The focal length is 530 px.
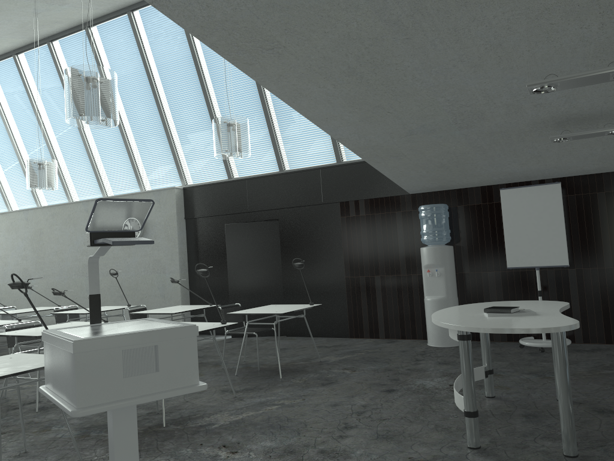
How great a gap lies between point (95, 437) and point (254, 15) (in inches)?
122

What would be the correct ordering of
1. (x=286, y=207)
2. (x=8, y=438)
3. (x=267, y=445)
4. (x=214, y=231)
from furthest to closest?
1. (x=214, y=231)
2. (x=286, y=207)
3. (x=8, y=438)
4. (x=267, y=445)

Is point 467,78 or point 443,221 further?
point 443,221

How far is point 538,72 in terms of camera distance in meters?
3.88

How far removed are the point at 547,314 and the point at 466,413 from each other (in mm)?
831

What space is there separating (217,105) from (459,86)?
507cm

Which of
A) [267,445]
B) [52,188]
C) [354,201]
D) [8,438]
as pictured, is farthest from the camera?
[354,201]

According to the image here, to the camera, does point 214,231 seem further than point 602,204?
Yes

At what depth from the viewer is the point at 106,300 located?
979 cm

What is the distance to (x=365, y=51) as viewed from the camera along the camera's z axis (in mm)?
3645

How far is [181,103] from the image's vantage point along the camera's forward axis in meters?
8.73

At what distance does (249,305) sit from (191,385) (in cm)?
613

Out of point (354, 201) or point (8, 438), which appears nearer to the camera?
point (8, 438)

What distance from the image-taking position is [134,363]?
2.15m

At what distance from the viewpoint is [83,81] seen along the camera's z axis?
368cm

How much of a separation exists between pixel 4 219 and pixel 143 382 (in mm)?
10845

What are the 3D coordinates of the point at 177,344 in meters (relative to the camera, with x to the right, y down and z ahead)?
(-0.55, 0.49, 2.26)

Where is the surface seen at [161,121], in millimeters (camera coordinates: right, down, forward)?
(-2466, -1846, 9019)

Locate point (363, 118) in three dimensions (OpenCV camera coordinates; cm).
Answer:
(51, -100, 476)

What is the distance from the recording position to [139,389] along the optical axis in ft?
7.08

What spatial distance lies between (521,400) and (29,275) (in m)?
9.97

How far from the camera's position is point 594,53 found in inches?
142

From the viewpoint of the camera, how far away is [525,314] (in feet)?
11.2
